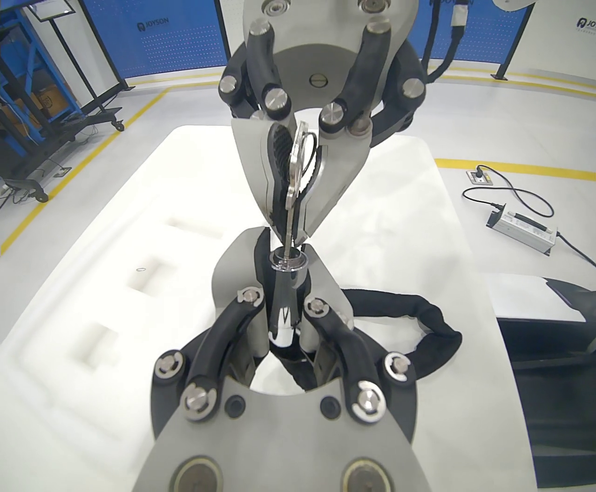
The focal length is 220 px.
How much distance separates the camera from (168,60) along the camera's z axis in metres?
2.436

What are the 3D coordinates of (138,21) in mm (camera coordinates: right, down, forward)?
(-1576, -2454, 2132)

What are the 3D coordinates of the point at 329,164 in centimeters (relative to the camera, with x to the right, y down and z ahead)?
(1.7, -3.4, 8.7)

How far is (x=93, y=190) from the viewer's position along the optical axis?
1469mm

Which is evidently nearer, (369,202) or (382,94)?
(382,94)

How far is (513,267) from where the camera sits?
90.1cm

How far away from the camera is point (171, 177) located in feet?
1.402

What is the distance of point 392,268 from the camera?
292 mm

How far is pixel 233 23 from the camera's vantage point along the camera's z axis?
2119 mm

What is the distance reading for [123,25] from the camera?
2.173 metres

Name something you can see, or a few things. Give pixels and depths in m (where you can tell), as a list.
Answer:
- key [294,187]
- shiny lock [286,298]: 0.100 m
- keyhole [287,259]: 0.101 m
- small grey box [524,226]: 0.936 m

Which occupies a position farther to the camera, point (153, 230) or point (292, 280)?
point (153, 230)

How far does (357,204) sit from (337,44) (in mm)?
302

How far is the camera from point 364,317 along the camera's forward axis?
254 millimetres

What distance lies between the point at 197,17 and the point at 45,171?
2.069m

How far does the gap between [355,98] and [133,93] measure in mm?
3755

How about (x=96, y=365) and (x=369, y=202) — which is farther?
(x=369, y=202)

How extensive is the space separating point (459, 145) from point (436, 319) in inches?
69.36
